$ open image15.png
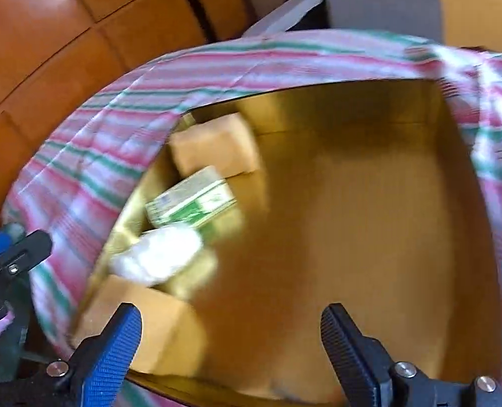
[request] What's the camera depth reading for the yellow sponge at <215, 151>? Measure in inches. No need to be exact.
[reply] 12 inches
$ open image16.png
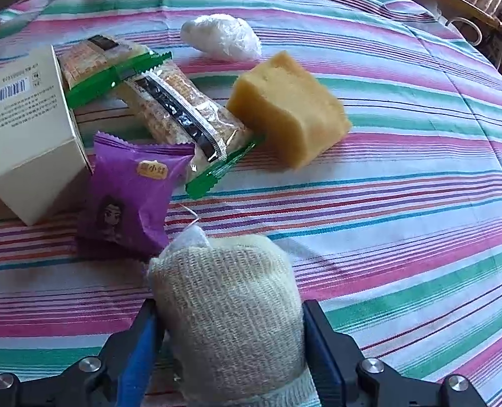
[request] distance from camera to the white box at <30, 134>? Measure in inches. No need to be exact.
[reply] 5 inches
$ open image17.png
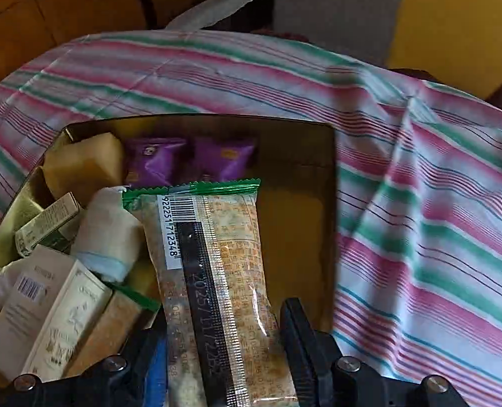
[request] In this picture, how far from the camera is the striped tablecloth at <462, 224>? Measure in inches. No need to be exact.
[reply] 9 inches
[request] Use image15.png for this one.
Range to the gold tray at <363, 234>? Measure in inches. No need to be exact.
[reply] 9 inches
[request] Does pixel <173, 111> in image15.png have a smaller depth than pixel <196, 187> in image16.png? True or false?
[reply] False
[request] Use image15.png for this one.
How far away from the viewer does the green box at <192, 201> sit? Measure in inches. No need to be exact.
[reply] 10 inches
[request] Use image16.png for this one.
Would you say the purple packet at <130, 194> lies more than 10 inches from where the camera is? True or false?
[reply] False
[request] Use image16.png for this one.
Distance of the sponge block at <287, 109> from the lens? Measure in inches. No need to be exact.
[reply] 7 inches
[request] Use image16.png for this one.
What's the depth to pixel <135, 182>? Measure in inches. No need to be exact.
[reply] 5 inches
